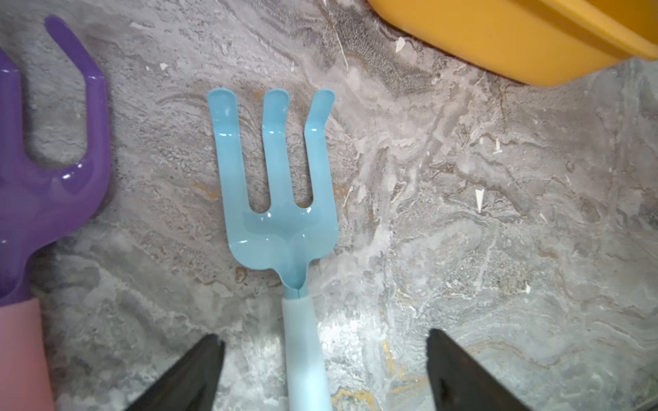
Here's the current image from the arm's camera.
fingers to the pale blue hand rake forward along the gripper's axis	5.2 centimeters
